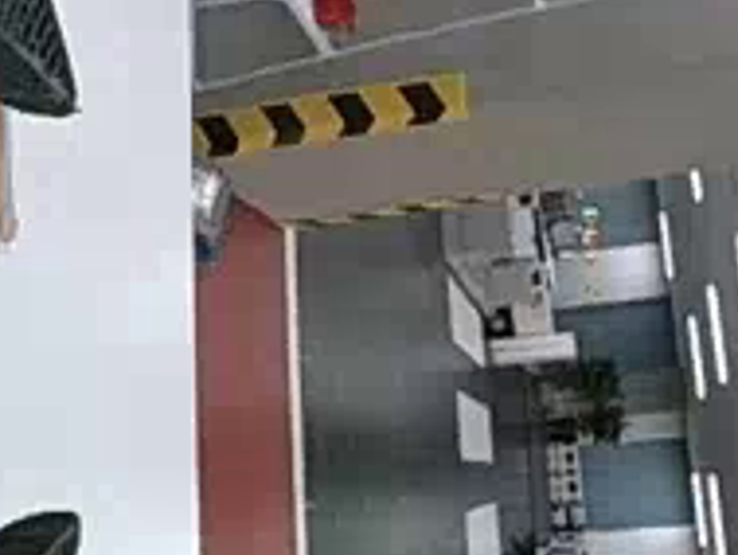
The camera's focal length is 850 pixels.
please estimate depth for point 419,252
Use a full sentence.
The distance between the lens and point 419,252 is 588.2 centimeters.
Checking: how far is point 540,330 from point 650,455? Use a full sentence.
Taking depth into account, point 540,330 and point 650,455 are 524.5 centimeters apart.
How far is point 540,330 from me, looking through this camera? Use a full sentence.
From the lens, point 540,330 is about 920.2 centimeters away.
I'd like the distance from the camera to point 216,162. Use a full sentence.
Point 216,162 lies at roughly 242.5 centimeters from the camera.
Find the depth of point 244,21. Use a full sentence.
Seen from the camera, point 244,21 lies at a depth of 235.0 centimeters.
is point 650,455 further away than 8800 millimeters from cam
Yes
